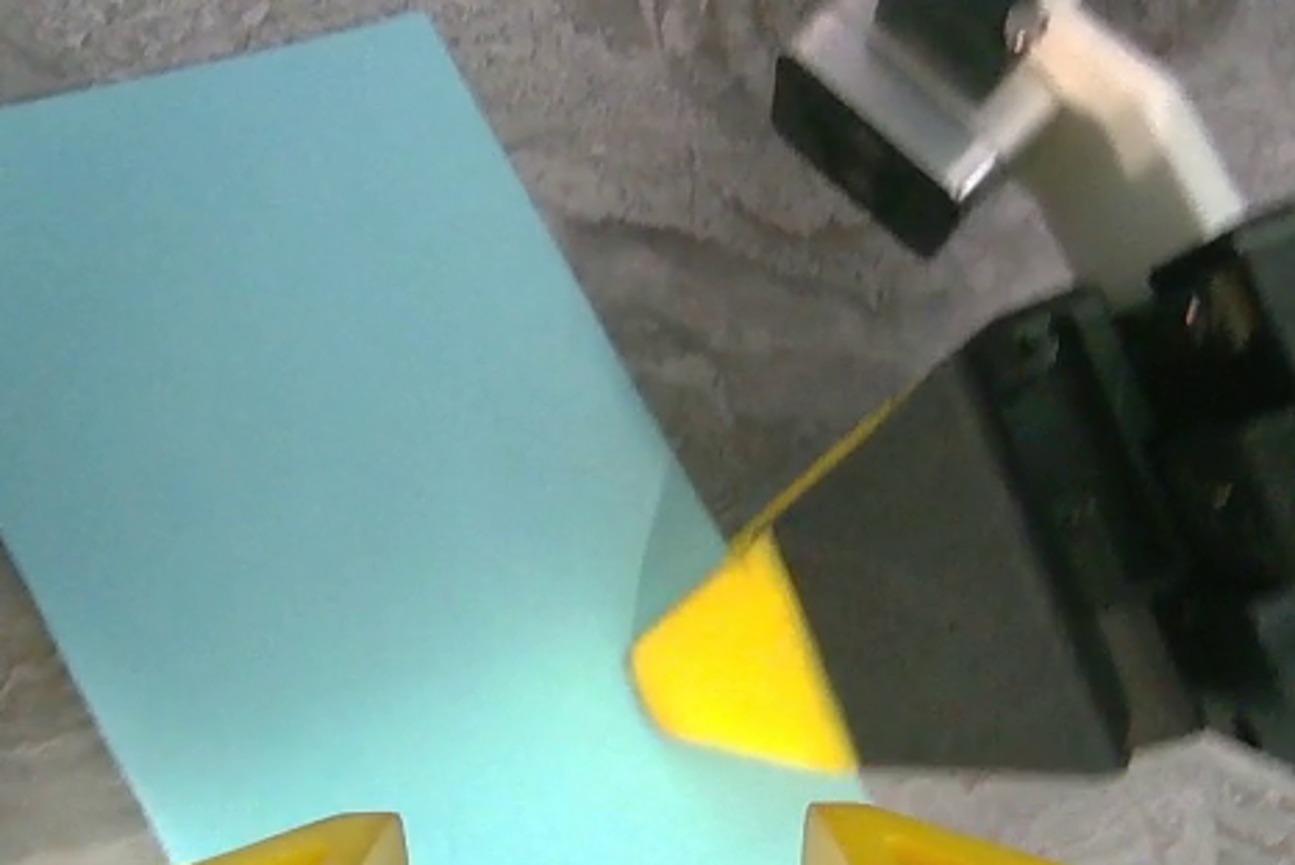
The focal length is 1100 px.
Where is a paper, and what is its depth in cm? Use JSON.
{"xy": [312, 449], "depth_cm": 17.6}
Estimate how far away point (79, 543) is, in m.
0.157
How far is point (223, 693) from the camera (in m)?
0.164
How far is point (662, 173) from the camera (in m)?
0.221
